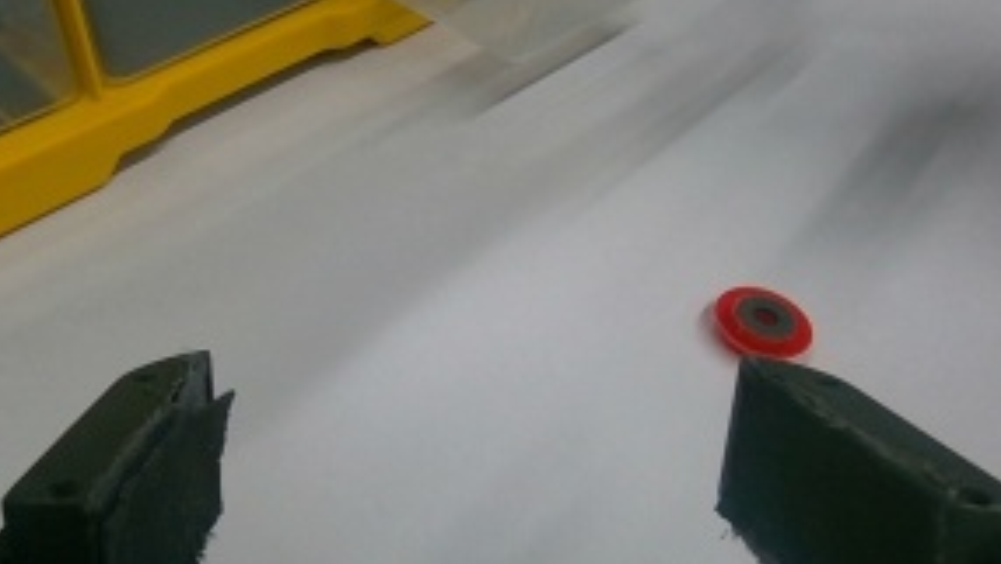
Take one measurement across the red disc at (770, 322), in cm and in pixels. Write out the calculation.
True size ~ 2.8 cm
Edges: (715, 322), (806, 322)
Size in pixels = 806 - 715 = 91 px
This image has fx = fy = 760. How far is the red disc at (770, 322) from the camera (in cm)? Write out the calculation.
Depth = focal length * true size / size in pixels = 760 * 2.8 / 91 = 23.4 cm
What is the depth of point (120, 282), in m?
0.240
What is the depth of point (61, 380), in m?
0.214
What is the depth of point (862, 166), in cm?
29.8
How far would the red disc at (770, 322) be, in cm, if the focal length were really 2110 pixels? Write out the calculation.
Depth = focal length * true size / size in pixels = 2110 * 2.8 / 91 = 64.9 cm
